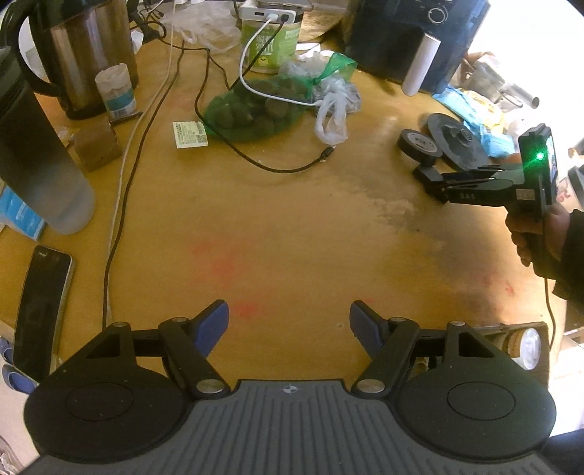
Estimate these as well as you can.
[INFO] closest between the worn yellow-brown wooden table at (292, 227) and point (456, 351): Point (456, 351)
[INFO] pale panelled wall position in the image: No pale panelled wall in this image
